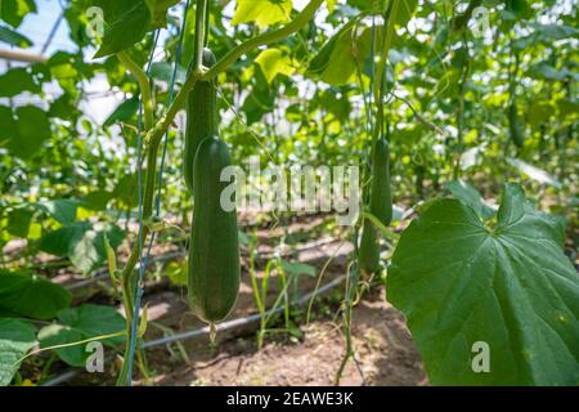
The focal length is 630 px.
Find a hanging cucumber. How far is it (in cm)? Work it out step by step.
Position in the image: (212, 238)
Edges: (210, 138), (214, 322)
Apparent size = √((214 - 210)² + (322 - 138)²) = 184 px
Actual size ≈ 17.9 cm
Depth = focal length · actual size / apparent size = 630 · 17.9 / 184 = 61.3 cm
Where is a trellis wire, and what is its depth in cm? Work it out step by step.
Position in the image: (140, 228)
Edges: (130, 385), (156, 30)
Apparent size = √((156 - 130)² + (385 - 30)²) = 356 px
Actual size ≈ 35.3 cm
Depth = focal length · actual size / apparent size = 630 · 35.3 / 356 = 62.5 cm
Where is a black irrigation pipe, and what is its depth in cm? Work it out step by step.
Position in the image: (206, 328)
Edges: (41, 385), (345, 277)
Apparent size = √((345 - 41)² + (385 - 277)²) = 323 px
Actual size ≈ 56.5 cm
Depth = focal length · actual size / apparent size = 630 · 56.5 / 323 = 110.2 cm
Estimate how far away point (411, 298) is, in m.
0.597
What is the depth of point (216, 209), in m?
0.615
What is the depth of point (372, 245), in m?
0.783
